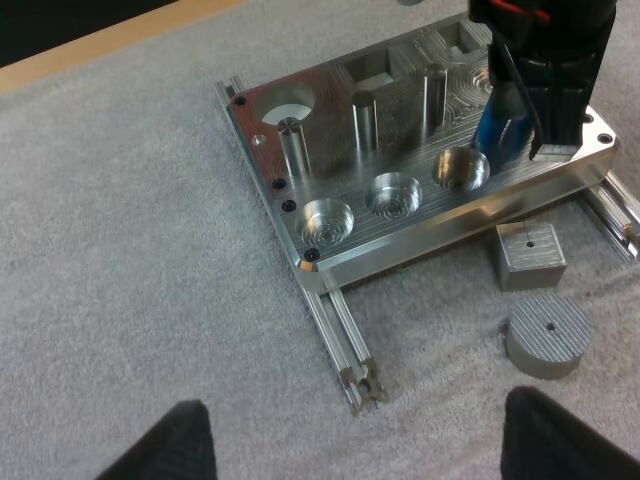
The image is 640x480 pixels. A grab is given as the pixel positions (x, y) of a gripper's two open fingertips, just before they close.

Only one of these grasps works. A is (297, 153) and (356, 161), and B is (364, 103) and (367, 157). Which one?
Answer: B

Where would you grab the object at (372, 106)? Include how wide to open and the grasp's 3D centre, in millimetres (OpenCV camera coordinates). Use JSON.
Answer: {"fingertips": [[340, 132], [392, 127]], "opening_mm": 38, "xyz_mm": [24, -88, 439]}

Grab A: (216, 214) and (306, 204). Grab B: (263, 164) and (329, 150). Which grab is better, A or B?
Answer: B

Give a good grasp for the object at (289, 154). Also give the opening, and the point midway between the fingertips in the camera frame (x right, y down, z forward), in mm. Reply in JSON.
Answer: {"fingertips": [[270, 161], [322, 149]], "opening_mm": 38, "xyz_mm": [-26, -68, 433]}

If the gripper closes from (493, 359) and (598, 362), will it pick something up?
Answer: Yes

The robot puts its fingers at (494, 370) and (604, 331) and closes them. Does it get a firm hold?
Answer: Yes

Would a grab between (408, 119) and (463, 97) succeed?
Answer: Yes

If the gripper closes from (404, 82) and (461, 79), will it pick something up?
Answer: No

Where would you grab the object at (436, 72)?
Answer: [[406, 104], [459, 104]]

